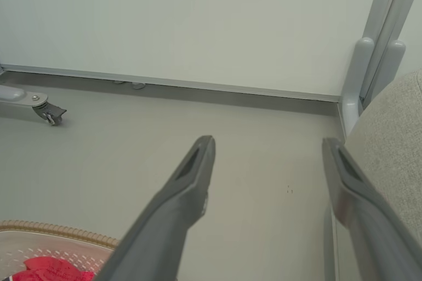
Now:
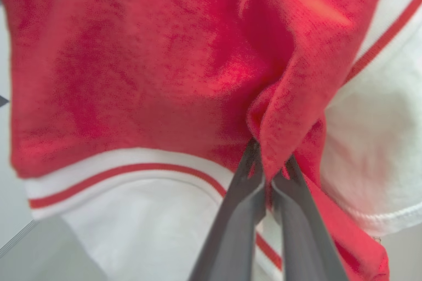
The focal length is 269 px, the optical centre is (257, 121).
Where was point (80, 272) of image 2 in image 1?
out of view
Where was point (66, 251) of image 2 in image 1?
out of view
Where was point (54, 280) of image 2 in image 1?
out of view
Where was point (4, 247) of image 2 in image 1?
out of view
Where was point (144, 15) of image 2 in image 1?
out of view
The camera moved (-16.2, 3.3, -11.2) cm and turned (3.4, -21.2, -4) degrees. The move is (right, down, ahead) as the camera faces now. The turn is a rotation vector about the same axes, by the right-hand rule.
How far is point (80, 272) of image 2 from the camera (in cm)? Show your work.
Same point in image 1: out of view, so can't triangulate
Depth by eye ~ 54.9 cm
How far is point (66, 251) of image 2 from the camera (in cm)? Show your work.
Same point in image 1: out of view, so can't triangulate
Depth by eye ~ 58.7 cm
